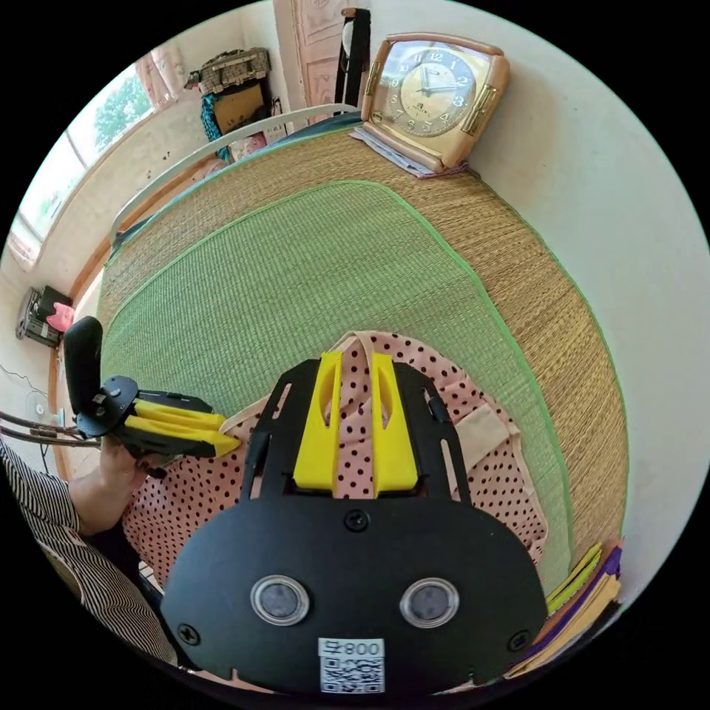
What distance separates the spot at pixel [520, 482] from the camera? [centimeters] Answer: I'd estimate 19.9 cm.
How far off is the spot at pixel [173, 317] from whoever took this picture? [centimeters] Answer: Roughly 25.9 cm.
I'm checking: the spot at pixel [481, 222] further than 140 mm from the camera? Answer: yep
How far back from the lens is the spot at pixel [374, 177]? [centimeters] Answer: Somewhere near 31.8 cm.
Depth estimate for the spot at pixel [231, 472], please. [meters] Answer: The camera is 0.195 m from the spot at pixel [231, 472].
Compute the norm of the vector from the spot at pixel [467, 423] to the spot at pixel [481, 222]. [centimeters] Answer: That's roughly 33.9 cm.
